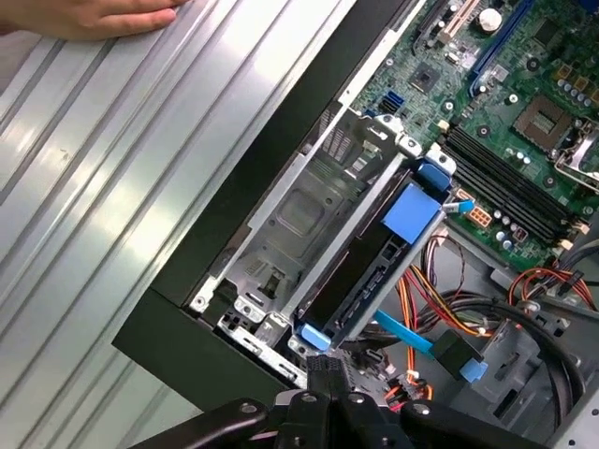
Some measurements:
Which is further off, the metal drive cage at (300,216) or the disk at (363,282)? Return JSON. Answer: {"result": "metal drive cage"}
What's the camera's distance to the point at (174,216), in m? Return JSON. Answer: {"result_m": 0.357}
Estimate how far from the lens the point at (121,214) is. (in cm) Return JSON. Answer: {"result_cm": 35.7}
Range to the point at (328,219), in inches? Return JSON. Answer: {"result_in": 13.9}
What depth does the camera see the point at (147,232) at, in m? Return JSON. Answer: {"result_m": 0.357}
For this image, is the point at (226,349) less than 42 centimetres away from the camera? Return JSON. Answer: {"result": true}
